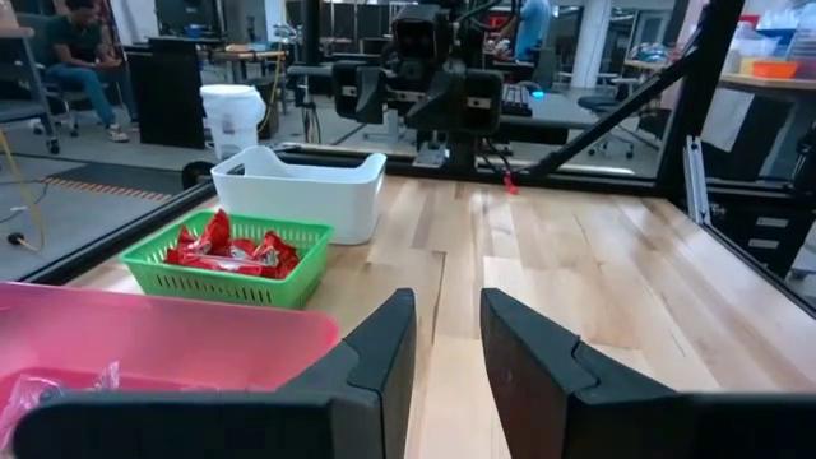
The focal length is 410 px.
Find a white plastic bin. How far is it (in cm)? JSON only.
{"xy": [304, 193], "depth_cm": 46.2}
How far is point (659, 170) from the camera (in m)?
0.706
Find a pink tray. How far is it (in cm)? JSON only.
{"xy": [182, 343], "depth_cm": 27.5}
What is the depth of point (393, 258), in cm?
47.3
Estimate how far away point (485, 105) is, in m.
0.419
